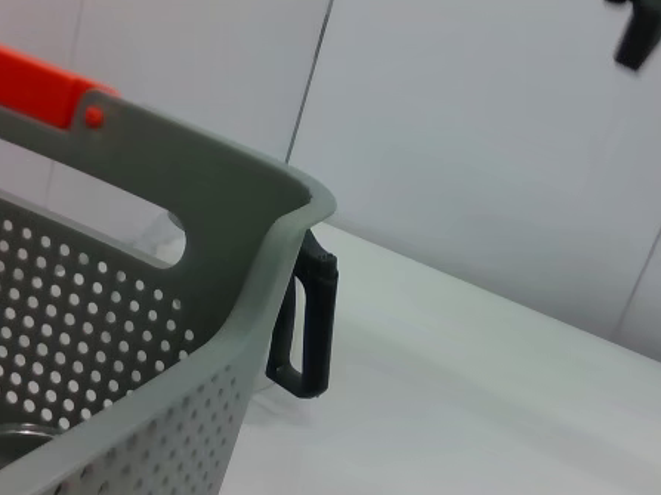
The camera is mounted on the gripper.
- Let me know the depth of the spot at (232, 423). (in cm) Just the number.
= 34.3
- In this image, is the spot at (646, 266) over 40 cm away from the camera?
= yes
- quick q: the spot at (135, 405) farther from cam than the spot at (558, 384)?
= no
